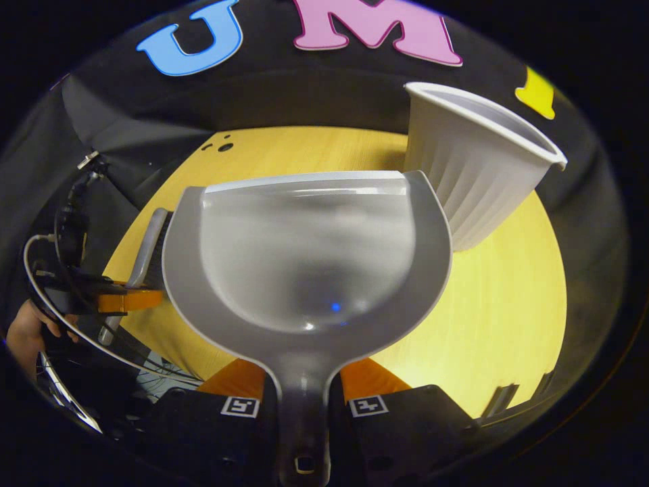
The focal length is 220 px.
### how far away is pixel (403, 396) from the camera in this shot
Give it in mm. Tell me briefly.
61 mm, roughly.

### Estimate the distance between the camera and pixel (128, 217). Give it in mm. Tell me briefly.
About 501 mm.

### Pixel (460, 281) from pixel (128, 217), distance? Give it in mm. Tell me briefly.
About 907 mm, straight-line.

### Please report the distance between the lens and pixel (423, 189). Give it in mm. Tell me briefly.
146 mm or so.

### Can you tell if pixel (318, 301) is more than 200 mm away from the camera? Return a boolean.
False

### Pixel (460, 281) and pixel (304, 182): which is further from the camera? Tell me briefly.
Farther: pixel (460, 281)

### Measure pixel (423, 189) to pixel (304, 182), straight line. Give it in mm. Tell me briefly.
Looks like 89 mm.

